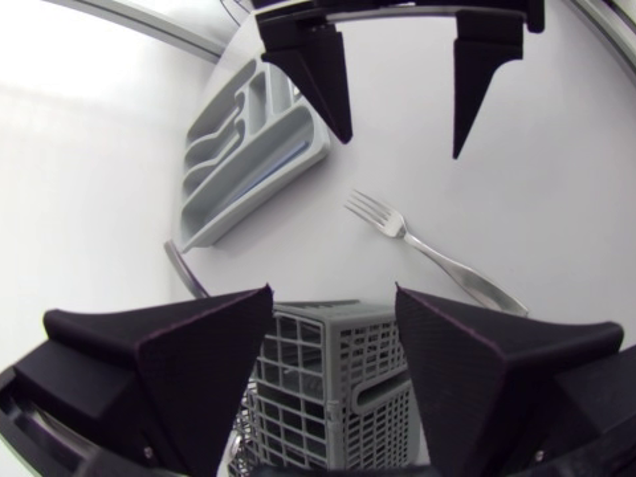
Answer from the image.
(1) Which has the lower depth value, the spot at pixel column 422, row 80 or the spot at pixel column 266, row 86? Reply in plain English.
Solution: In the depth comparison of the spot at pixel column 422, row 80 and the spot at pixel column 266, row 86, the closer one is the spot at pixel column 422, row 80.
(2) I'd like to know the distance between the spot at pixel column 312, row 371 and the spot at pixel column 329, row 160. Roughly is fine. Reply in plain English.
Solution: The distance from the spot at pixel column 312, row 371 to the spot at pixel column 329, row 160 is 25 cm.
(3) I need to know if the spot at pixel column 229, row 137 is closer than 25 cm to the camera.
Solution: no
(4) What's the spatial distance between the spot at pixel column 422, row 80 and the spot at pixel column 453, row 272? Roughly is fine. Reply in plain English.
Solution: The distance from the spot at pixel column 422, row 80 to the spot at pixel column 453, row 272 is 19 cm.
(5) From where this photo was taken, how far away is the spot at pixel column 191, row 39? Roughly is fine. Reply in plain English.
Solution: The spot at pixel column 191, row 39 sits 66 cm from the camera.
